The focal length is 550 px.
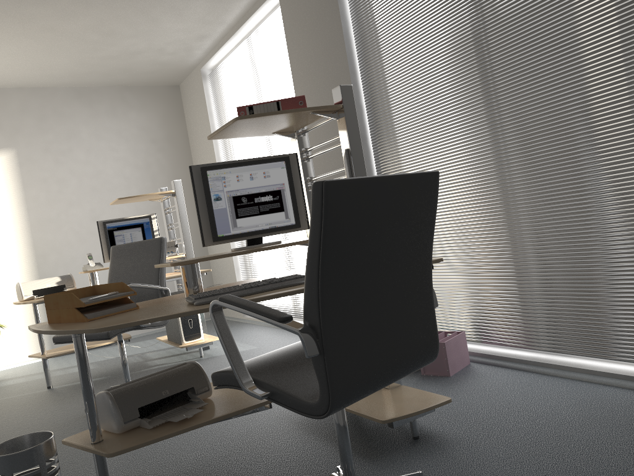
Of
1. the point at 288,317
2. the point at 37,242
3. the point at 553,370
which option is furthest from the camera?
the point at 37,242

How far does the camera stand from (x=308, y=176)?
116 inches

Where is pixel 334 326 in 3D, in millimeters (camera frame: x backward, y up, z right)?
(-1376, -221, 43)

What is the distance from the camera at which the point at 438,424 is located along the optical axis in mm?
2395

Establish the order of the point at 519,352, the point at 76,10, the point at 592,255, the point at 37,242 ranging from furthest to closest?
the point at 37,242, the point at 76,10, the point at 519,352, the point at 592,255

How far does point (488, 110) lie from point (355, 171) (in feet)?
3.13

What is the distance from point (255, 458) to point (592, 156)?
2.03 m

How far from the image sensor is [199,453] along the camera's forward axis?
252 cm

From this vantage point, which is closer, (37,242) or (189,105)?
(37,242)

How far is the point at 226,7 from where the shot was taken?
4875mm

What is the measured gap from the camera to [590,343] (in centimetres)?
267

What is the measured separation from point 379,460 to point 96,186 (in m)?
5.29

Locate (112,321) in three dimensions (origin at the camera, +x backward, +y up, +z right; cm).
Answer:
(-190, -29, -71)

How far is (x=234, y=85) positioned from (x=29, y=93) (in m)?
2.36

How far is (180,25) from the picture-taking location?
5.10 meters

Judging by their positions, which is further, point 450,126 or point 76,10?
point 76,10

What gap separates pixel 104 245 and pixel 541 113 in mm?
3760

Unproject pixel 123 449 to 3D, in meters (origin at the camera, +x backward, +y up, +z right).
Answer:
(-1.94, -0.74, -0.68)

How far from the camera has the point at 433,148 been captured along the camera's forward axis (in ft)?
11.1

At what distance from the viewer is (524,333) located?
3.00 meters

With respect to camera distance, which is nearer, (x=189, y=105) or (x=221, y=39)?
(x=221, y=39)

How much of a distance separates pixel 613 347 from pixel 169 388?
79.6 inches

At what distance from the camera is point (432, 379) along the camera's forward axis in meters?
3.05
